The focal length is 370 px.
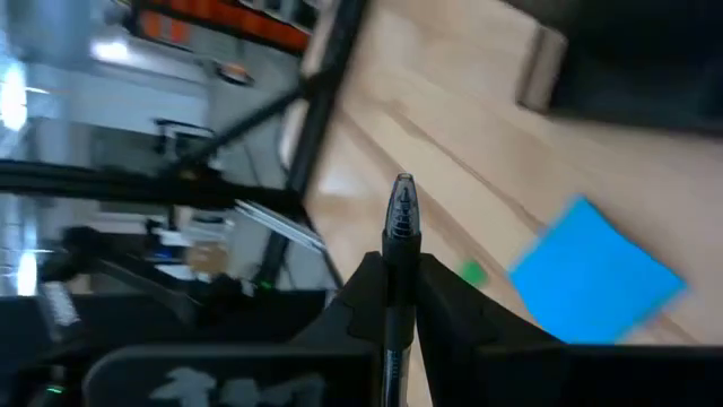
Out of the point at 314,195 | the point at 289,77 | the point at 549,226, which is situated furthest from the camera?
the point at 289,77

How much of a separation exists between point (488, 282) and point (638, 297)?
0.350 ft

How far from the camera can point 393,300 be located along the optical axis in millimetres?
96

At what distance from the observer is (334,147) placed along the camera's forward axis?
0.55 m

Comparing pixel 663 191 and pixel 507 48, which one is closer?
pixel 663 191

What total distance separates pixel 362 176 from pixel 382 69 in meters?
0.14

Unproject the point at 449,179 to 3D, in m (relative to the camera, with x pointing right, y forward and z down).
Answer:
(0.080, 0.339, -0.024)

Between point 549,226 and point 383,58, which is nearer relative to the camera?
point 549,226

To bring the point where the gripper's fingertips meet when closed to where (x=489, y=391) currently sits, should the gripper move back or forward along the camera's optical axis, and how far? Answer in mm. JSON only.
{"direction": "back", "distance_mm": 58}

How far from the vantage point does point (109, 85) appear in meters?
4.44

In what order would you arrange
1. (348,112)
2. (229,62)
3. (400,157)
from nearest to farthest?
(400,157) < (348,112) < (229,62)

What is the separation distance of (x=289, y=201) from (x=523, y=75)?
0.43 meters

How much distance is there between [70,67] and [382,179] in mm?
5361

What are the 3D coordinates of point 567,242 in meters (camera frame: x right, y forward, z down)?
(0.132, 0.234, 0.024)

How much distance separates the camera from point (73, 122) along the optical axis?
4376 millimetres

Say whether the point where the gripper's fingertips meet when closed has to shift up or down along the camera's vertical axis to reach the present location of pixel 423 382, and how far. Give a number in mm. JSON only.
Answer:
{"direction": "down", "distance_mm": 148}

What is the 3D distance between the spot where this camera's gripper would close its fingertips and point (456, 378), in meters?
0.05

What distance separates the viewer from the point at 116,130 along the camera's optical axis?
180.29 inches

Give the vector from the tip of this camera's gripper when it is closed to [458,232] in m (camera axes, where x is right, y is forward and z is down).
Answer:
(0.074, 0.215, 0.005)

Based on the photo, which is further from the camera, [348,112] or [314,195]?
[314,195]

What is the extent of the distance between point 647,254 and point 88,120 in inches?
221.12

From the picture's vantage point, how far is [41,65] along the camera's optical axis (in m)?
4.09

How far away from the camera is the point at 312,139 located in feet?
1.90

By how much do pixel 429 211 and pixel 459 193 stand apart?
0.135ft

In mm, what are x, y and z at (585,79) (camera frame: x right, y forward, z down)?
(147, 238, -83)

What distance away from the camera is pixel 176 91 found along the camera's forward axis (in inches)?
188.00

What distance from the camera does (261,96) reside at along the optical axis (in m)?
3.57
